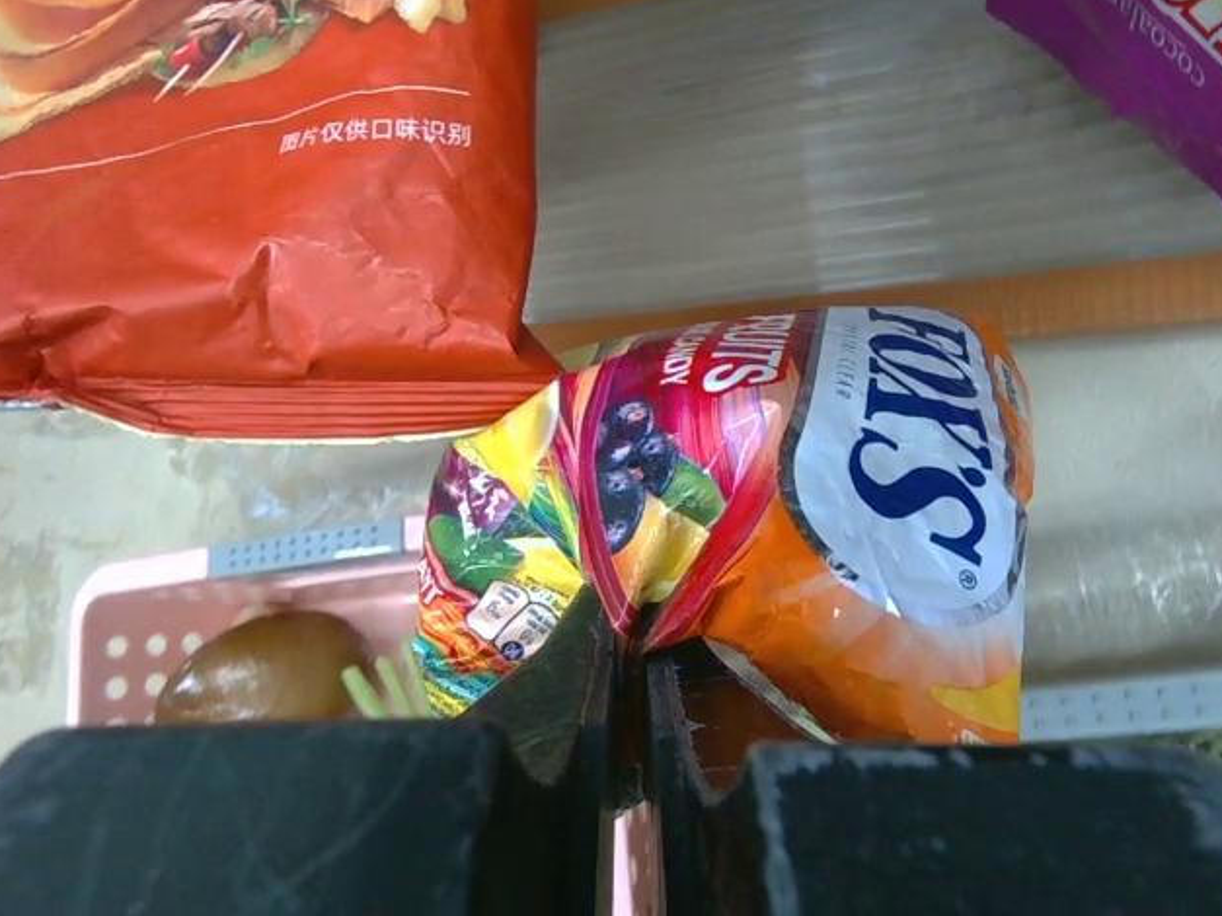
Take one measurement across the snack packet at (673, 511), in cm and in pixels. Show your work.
Real size ≈ 9.6 cm
Edges: (431, 498), (1025, 530)
Size in the image = √((1025 − 431)² + (530 − 498)²) = 595 px
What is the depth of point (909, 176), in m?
0.297
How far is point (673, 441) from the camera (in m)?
0.116
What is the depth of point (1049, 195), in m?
0.278
